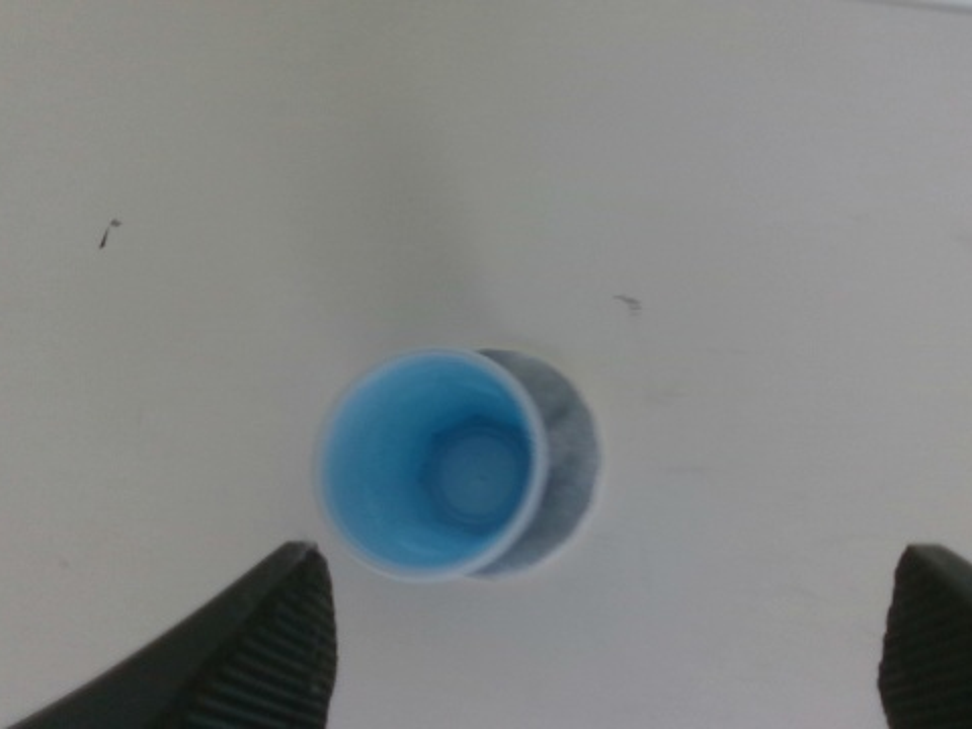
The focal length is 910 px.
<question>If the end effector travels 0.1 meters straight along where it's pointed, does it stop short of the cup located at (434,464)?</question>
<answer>Yes.</answer>
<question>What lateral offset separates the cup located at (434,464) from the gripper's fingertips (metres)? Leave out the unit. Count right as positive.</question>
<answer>-0.06</answer>
